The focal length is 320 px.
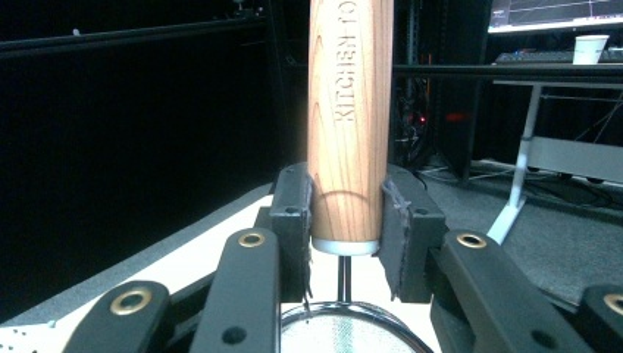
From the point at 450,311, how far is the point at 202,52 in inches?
61.80

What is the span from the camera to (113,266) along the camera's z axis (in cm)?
143.6

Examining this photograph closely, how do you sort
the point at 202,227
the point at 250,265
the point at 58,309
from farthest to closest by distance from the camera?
the point at 202,227
the point at 58,309
the point at 250,265

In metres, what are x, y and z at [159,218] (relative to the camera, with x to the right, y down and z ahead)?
(-0.721, 0.201, 1.514)

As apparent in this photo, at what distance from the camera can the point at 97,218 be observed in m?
1.32

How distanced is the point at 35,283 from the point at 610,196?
2.52 meters

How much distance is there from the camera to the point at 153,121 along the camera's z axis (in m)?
1.37

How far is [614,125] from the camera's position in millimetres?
1334

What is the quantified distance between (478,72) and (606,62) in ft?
1.35

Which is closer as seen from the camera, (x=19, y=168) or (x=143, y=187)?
(x=19, y=168)

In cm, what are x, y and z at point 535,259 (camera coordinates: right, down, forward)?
(86.4, 32.1, 121.9)

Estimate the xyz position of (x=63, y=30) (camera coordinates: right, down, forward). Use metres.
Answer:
(-0.793, -0.468, 1.018)

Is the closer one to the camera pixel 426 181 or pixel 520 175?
pixel 520 175

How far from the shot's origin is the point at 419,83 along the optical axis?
1843mm

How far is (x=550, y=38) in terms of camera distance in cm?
122.8

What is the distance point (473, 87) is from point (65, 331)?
1.56 metres

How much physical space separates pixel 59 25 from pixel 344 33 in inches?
51.24

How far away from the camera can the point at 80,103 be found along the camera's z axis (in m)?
1.15

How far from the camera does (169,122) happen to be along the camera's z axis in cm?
142.1

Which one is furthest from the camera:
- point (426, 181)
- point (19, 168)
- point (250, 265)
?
point (426, 181)

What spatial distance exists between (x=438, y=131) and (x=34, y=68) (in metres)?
1.91

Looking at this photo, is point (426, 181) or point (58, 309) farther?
point (426, 181)

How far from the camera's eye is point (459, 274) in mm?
63
